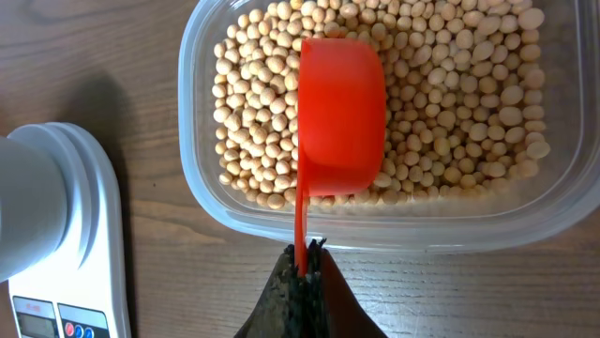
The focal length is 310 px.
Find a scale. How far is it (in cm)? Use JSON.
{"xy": [67, 291], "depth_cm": 26.2}
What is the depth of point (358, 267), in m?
0.184
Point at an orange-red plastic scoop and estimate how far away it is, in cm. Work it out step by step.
Position in the image: (340, 83)
Edge pixels: (299, 157), (382, 159)
Apparent size = sqrt((382 - 299)^2 + (159 - 157)^2) = 83 px
Physical size: about 2.9 cm
Depth = focal length * physical size / apparent size = 310 * 2.9 / 83 = 10.8 cm
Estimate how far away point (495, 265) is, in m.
0.155
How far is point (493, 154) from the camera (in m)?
0.124
